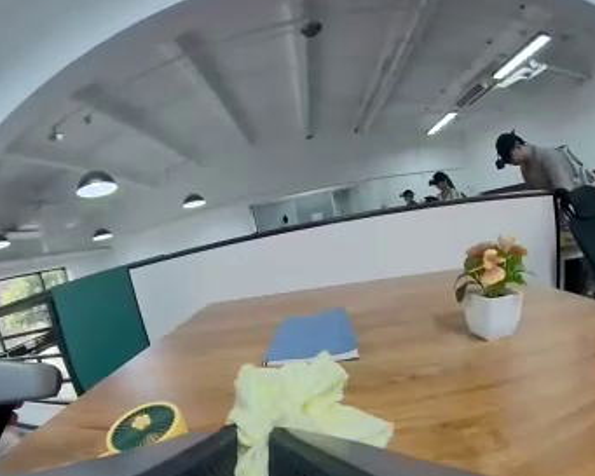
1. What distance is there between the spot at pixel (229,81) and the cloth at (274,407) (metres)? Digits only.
4.53
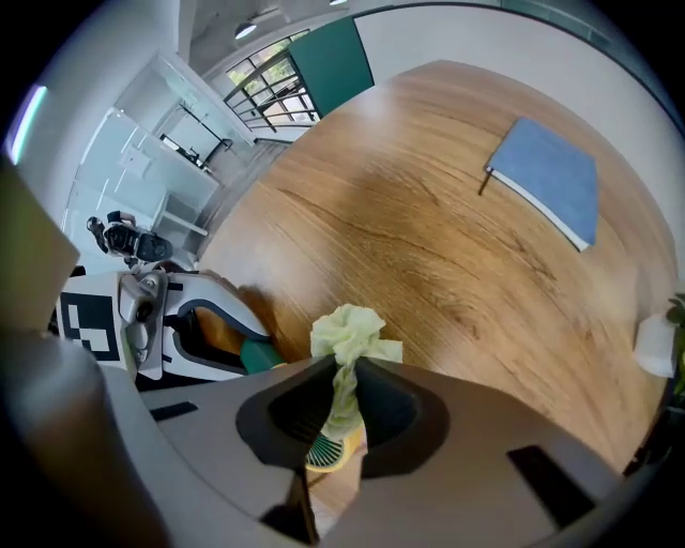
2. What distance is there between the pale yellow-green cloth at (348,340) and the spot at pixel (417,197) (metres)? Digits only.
0.15
